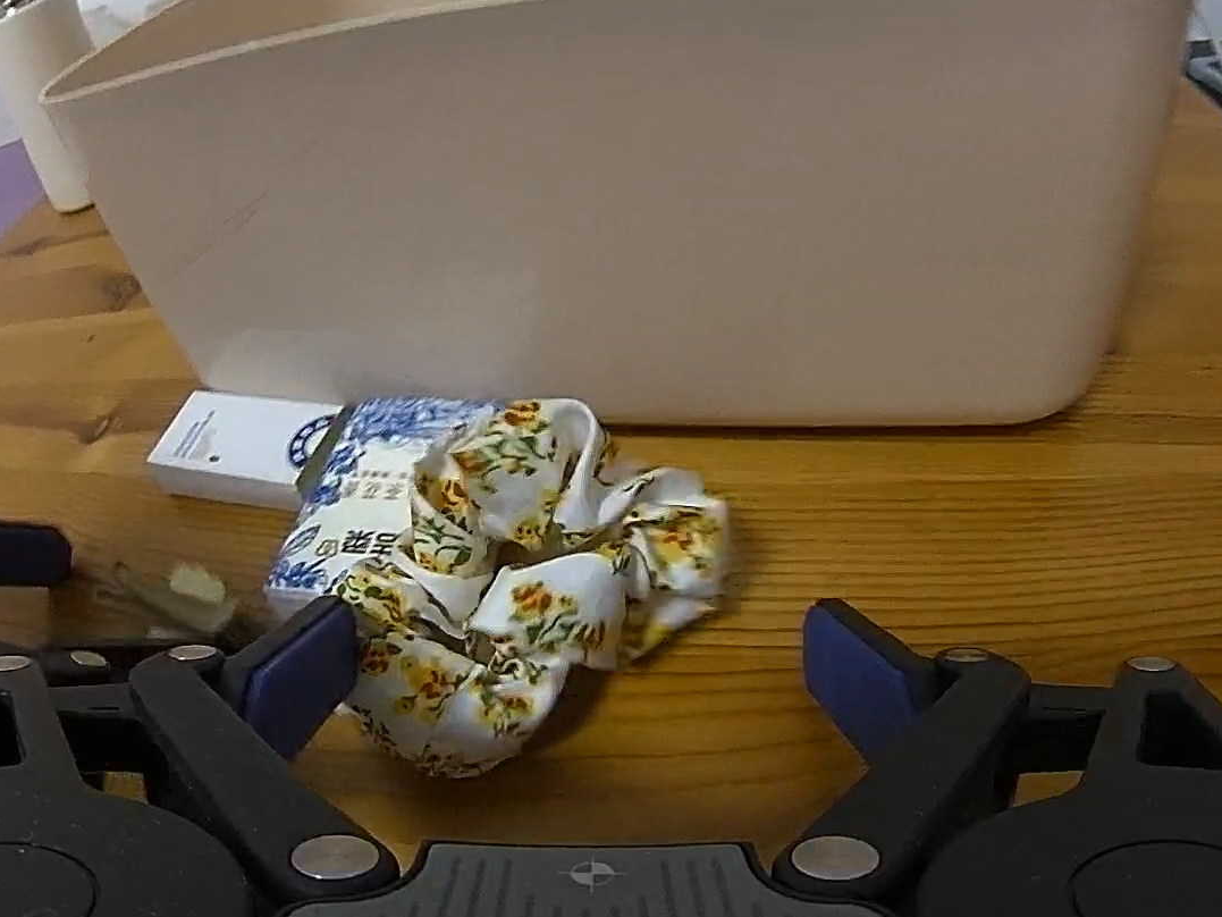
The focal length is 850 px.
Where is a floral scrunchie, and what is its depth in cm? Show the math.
Location: (472, 645)
Opposite edges: (426, 452), (579, 663)
Size in the image = sqrt((579 - 426)**2 + (663 - 452)**2) = 261 px
True size ~ 4.9 cm
Distance = focal length * true size / size in the image = 850 * 4.9 / 261 = 16.0 cm
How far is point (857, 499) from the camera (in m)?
0.193
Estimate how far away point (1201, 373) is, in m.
0.202
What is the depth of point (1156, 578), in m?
0.159
